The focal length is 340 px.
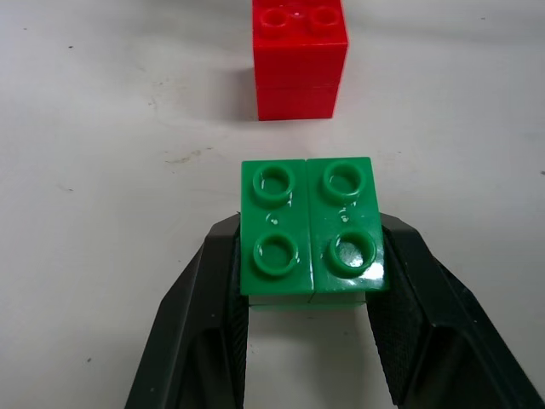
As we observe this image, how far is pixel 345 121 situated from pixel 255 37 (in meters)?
0.048

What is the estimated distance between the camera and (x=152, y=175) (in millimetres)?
125

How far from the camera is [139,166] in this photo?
0.417 ft

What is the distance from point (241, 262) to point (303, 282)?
0.047 feet

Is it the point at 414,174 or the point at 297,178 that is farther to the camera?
the point at 414,174

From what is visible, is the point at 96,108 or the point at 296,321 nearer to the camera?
the point at 296,321

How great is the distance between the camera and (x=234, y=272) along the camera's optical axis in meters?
0.073

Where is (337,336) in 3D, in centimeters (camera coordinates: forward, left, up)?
(9.2, -1.8, -3.6)

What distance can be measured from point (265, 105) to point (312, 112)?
19 millimetres

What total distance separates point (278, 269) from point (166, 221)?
0.060 m

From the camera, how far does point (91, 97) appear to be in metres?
0.140

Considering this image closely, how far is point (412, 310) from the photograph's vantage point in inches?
2.48

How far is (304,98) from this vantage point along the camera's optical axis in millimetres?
122

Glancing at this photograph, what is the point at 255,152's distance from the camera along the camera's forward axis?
12.7 cm

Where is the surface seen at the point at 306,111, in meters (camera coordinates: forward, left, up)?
(0.128, -0.013, 0.036)

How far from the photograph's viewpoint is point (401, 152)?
0.126 meters

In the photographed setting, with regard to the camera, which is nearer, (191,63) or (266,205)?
(266,205)

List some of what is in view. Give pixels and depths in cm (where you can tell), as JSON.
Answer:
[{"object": "table", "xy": [103, 170]}, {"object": "green studded plastic block", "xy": [304, 228], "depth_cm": 7.7}, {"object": "red studded plastic block", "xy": [300, 58], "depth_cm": 10.7}]
